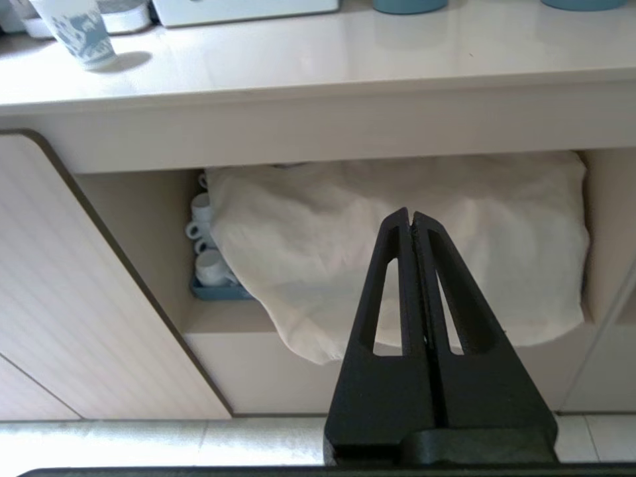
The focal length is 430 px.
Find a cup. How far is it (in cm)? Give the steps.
Location: (215, 275)
Edges: (201, 254), (221, 285)
Size in the image = √((221 - 201)² + (285 - 254)²) = 37 px
Real size ≈ 7.5 cm
Depth = focal length × real size / size in the image = 430 × 7.5 / 37 = 87.2 cm
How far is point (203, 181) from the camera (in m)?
0.912
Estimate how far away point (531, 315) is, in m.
0.801
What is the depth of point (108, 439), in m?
1.076
